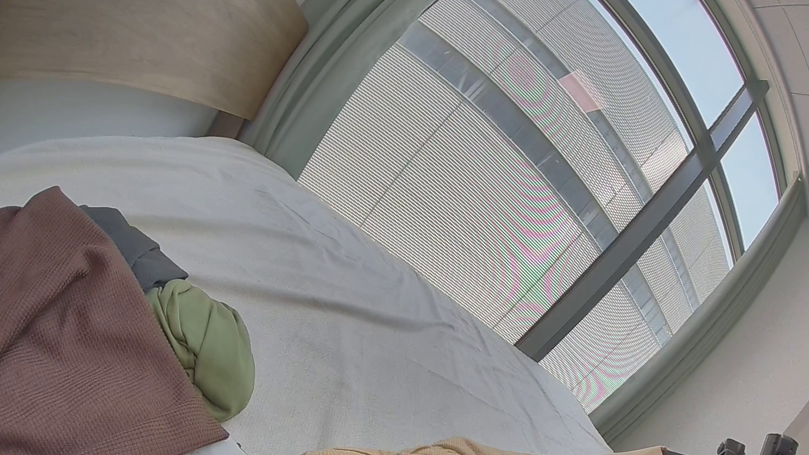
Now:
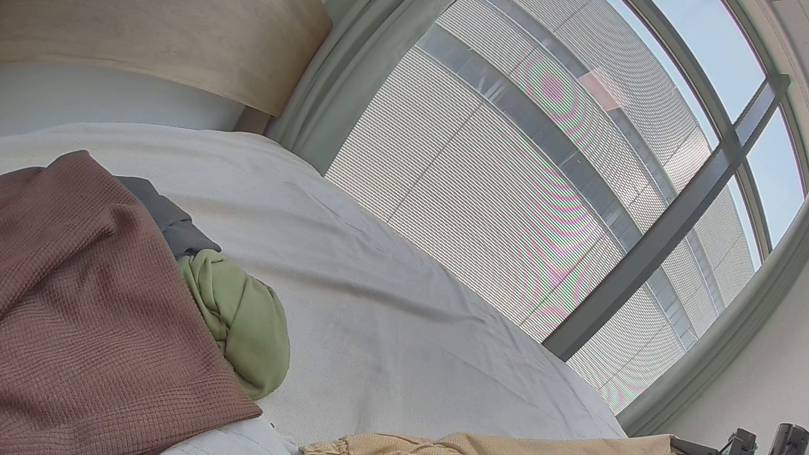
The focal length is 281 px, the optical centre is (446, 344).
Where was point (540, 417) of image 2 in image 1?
[506, 421]
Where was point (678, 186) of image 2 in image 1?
[654, 186]
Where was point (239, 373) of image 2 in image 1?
[207, 398]
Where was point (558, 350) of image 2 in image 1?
[533, 348]
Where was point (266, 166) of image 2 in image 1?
[237, 174]
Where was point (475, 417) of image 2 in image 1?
[436, 426]
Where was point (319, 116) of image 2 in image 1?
[293, 119]
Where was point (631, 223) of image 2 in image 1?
[607, 222]
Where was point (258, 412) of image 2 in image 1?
[225, 435]
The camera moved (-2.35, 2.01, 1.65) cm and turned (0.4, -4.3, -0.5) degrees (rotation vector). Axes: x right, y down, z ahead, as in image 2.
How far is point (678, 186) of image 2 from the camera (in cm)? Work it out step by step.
Same point in image 1: (654, 186)
Lens distortion: too large to triangulate
Estimated depth ≈ 107.2 cm
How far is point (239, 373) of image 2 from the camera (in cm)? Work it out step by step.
Same point in image 1: (207, 398)
Lens distortion: too large to triangulate
Estimated depth ≈ 16.4 cm
